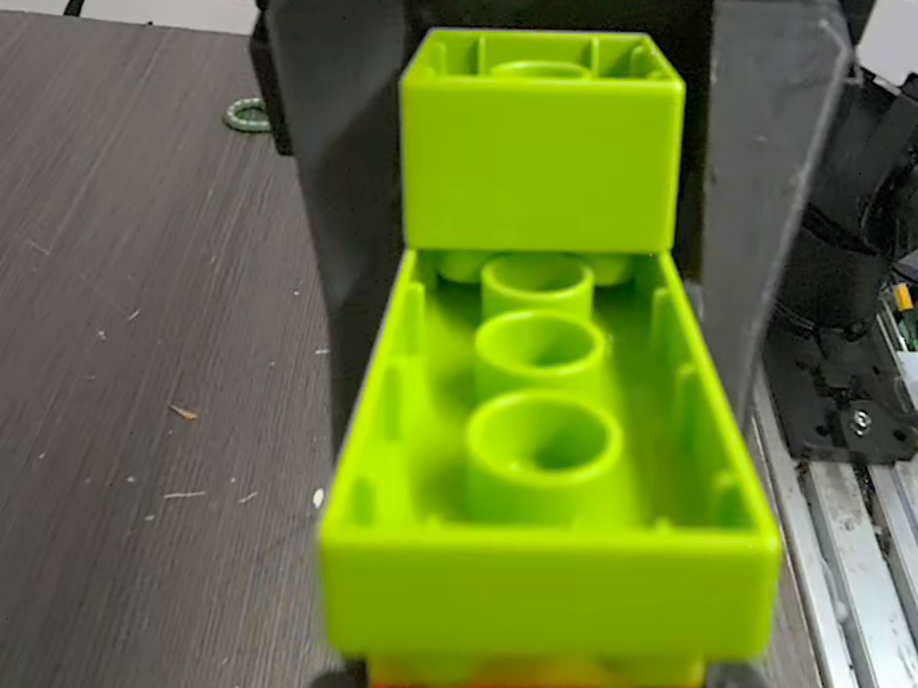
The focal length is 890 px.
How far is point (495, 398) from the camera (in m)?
0.075
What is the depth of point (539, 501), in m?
0.068
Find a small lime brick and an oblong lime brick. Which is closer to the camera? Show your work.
Small lime brick: at (540, 143), depth ≈ 9.0 cm
Oblong lime brick: at (543, 502), depth ≈ 6.8 cm
Compare the depths: 6.8 < 9.0
Closer: oblong lime brick
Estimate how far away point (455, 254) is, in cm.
9.7
